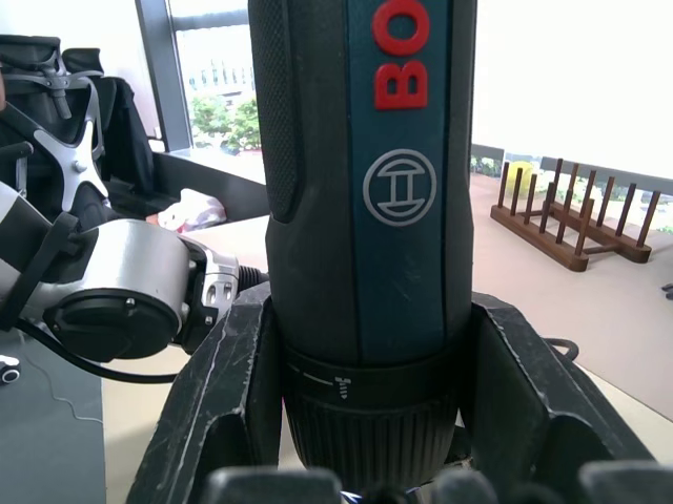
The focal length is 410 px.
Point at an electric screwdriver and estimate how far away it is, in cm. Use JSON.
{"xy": [363, 81], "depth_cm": 5.9}
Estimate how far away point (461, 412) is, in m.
0.09
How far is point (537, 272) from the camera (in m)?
0.51
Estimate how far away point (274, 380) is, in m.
0.08
